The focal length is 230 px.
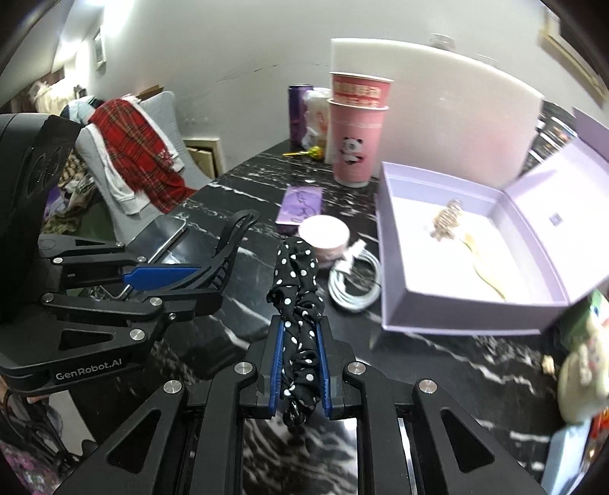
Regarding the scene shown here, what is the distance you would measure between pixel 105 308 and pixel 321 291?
0.18m

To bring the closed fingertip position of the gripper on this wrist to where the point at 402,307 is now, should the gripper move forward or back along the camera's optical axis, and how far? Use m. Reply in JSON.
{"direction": "forward", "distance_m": 0.037}

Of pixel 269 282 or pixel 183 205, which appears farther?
pixel 183 205

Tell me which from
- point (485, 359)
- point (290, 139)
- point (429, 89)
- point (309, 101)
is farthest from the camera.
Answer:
point (290, 139)

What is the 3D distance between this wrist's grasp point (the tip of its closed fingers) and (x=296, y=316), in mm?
21

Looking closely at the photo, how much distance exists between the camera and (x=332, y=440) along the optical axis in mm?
131

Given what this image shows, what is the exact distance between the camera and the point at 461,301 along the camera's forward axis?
147mm

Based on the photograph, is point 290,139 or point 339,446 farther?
point 290,139

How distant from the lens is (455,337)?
17.9cm

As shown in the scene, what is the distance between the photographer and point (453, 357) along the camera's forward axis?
16.6 cm

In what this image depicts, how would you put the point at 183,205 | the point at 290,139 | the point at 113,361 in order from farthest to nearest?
the point at 290,139 > the point at 183,205 > the point at 113,361

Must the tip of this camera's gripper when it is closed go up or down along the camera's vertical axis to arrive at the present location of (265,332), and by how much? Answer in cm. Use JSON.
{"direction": "down", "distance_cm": 2.6}

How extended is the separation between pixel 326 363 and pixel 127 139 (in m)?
0.92

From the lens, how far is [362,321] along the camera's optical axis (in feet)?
0.65

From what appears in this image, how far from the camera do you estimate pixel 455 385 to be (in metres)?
0.15

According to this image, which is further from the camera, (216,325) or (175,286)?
(216,325)

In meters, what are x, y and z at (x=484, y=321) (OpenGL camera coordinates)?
(0.171, -0.057, -0.162)

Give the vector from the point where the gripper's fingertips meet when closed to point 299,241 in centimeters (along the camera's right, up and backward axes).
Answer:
(-0.1, 4.7, -0.6)

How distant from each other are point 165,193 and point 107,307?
2.786ft

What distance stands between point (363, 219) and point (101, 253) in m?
0.29

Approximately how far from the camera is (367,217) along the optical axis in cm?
30.1

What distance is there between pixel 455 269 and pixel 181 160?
957mm

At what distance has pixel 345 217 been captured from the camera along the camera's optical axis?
0.30 m

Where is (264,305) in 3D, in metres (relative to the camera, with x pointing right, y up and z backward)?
(-0.033, -0.042, -0.213)

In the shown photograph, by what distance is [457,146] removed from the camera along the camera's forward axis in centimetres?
26.5

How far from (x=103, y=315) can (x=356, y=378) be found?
0.363 ft

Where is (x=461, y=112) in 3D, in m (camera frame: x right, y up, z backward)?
(0.234, 0.213, -0.228)
